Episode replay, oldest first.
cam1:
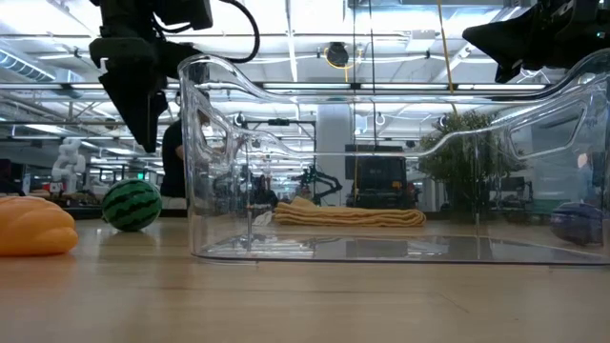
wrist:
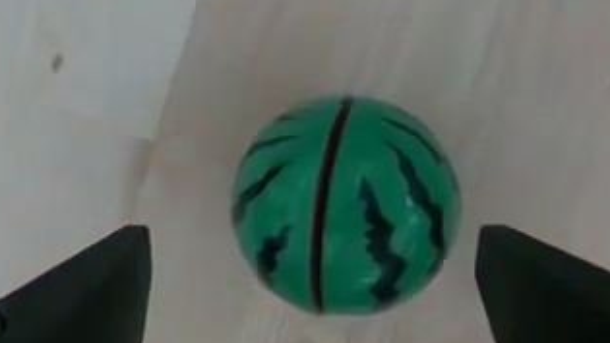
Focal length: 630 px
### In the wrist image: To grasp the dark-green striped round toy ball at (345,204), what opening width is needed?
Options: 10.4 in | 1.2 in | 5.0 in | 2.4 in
2.4 in

